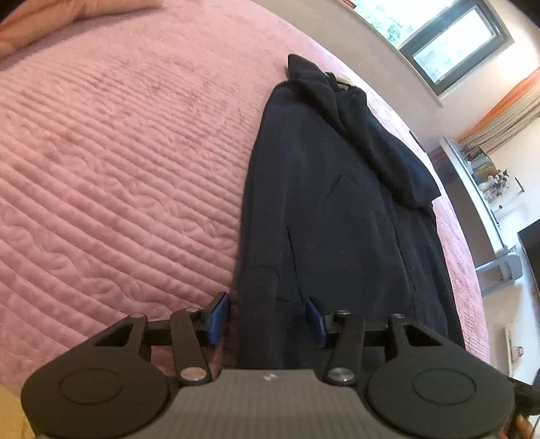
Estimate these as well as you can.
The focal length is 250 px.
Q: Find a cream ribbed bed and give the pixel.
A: I'd need a view that shows the cream ribbed bed, and this one doesn't.
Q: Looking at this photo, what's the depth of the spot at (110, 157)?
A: 16.3cm.
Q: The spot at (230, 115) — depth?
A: 27.5cm.
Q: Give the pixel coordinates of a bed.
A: (118, 169)
